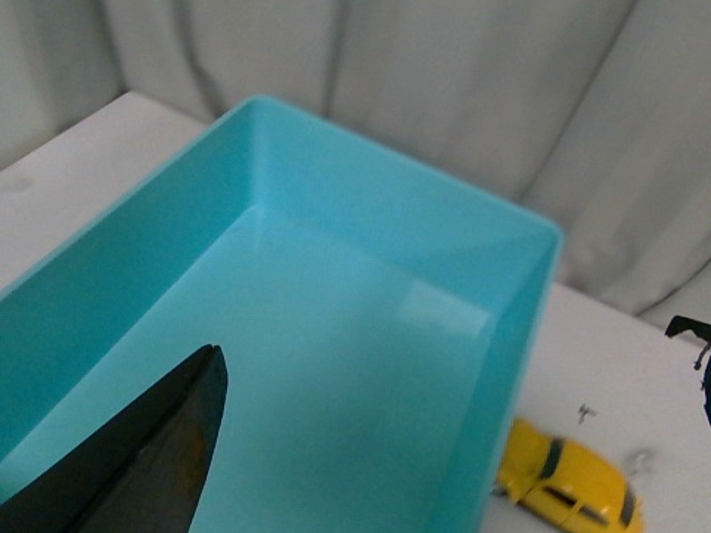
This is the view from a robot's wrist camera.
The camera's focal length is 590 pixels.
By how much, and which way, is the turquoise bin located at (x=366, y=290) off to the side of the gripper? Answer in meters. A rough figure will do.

left by 0.03 meters

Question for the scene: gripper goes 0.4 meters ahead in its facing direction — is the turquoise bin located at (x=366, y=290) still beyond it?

no

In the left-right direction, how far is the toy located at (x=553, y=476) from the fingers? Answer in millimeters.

right by 80 millimeters

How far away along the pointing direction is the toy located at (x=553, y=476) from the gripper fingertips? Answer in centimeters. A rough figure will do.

14 centimeters

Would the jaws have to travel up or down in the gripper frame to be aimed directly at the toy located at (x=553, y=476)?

down

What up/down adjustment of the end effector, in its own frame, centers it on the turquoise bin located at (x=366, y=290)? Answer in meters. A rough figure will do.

down by 0.20 meters

